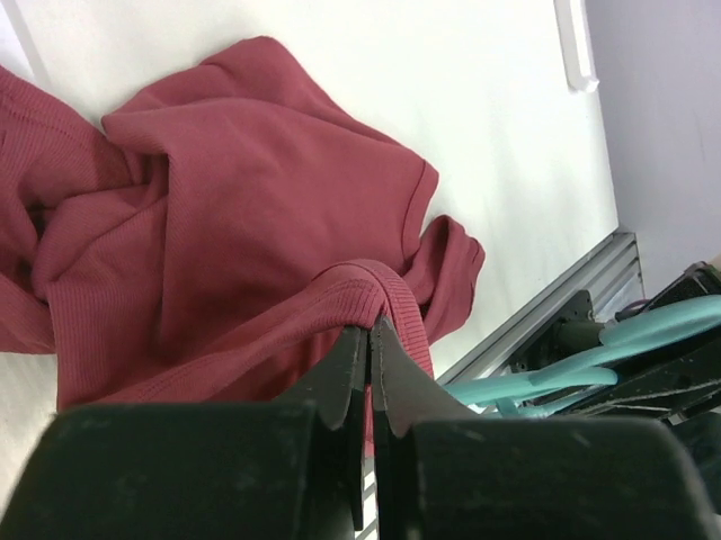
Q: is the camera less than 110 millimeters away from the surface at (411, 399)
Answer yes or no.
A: yes
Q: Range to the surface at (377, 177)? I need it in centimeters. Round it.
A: About 34 centimeters from the camera.
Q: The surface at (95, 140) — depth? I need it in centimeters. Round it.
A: Somewhere near 22 centimeters.
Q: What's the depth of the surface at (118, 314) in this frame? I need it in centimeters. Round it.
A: That's 21 centimeters.
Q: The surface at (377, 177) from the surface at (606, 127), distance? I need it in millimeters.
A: The distance is about 537 millimeters.
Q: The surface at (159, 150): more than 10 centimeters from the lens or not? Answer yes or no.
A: yes
